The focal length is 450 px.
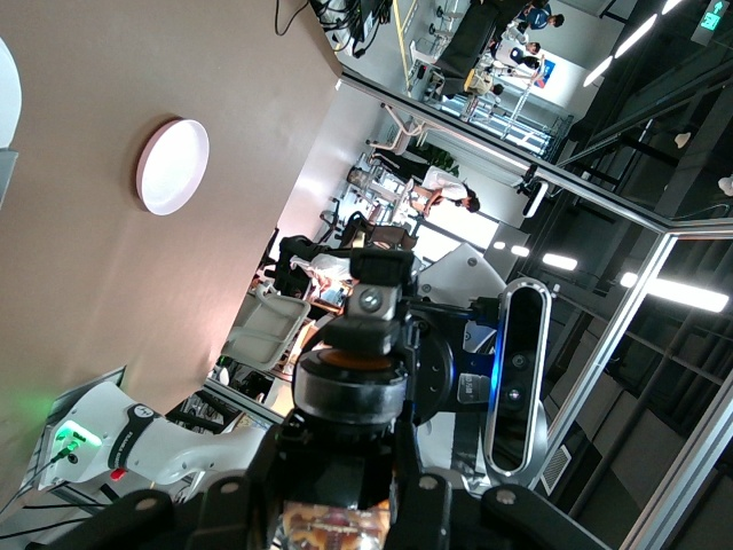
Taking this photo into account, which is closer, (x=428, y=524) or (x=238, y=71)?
(x=428, y=524)

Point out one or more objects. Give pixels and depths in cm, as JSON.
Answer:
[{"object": "switch", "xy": [332, 527], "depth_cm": 14.0}]

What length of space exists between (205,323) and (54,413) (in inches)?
21.84

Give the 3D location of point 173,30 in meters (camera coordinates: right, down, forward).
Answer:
(-0.301, -0.382, 0.673)

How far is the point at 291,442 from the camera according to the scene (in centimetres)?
13.8

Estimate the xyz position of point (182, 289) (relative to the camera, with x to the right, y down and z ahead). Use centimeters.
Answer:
(-47.1, 2.4, 111.2)

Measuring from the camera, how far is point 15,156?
1.155 feet

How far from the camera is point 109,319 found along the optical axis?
867 millimetres

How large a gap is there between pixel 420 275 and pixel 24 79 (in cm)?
52.1

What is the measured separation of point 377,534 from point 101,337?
90.5 cm

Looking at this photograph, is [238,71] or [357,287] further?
[238,71]

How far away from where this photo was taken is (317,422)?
0.456 feet

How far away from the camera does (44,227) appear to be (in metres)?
0.615

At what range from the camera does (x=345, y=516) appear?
14.0 centimetres

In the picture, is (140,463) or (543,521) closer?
(543,521)

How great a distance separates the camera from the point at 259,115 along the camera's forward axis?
1068 millimetres

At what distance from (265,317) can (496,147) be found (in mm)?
1409

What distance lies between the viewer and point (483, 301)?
0.788 ft
